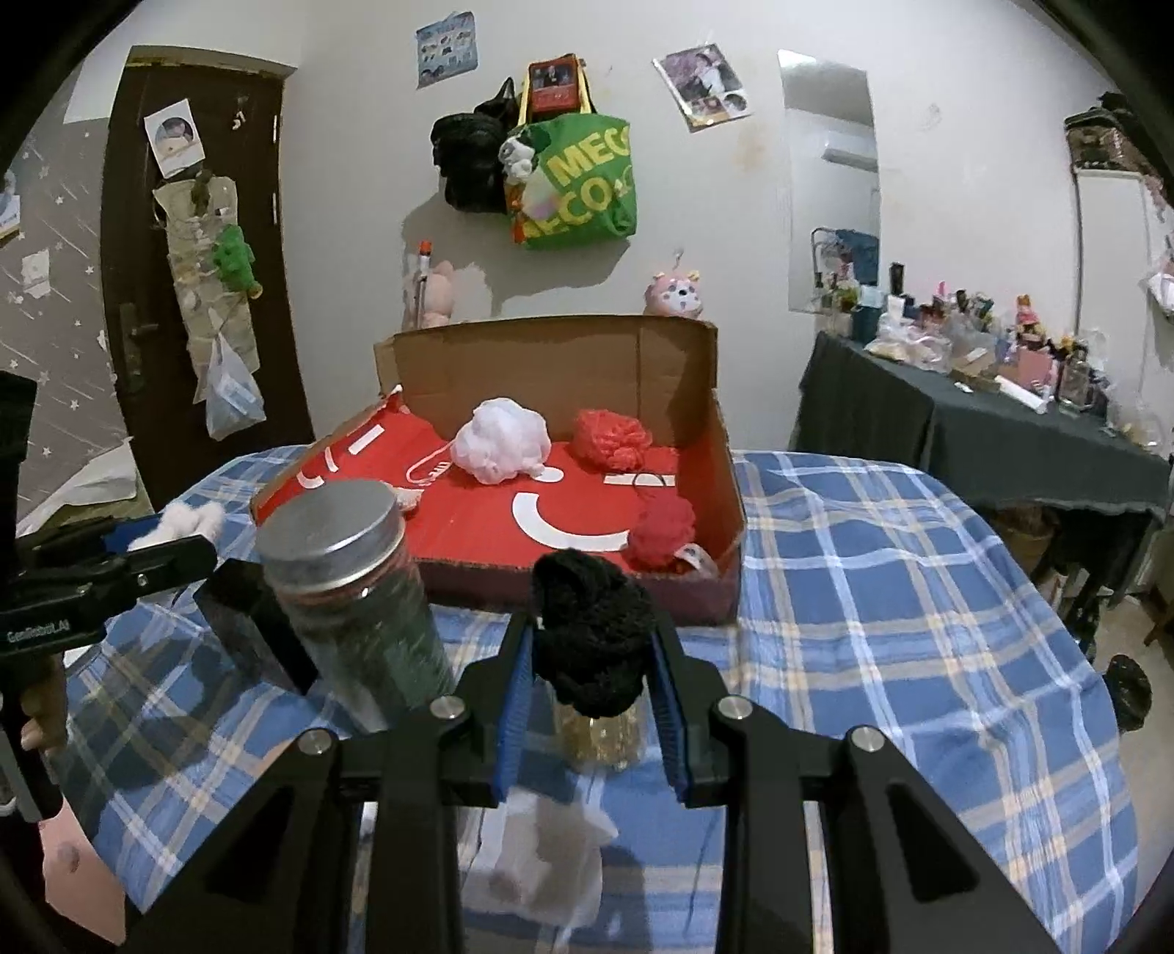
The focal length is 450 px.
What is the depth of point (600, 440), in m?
0.408
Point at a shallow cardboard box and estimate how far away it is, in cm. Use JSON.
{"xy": [650, 369], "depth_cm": 43.4}
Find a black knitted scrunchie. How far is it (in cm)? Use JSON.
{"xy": [593, 643], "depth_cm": 9.7}
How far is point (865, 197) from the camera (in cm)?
89.1
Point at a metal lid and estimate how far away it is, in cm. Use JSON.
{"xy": [332, 534], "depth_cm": 12.8}
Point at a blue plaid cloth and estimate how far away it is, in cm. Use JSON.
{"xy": [886, 607], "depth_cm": 24.9}
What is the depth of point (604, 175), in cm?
89.4
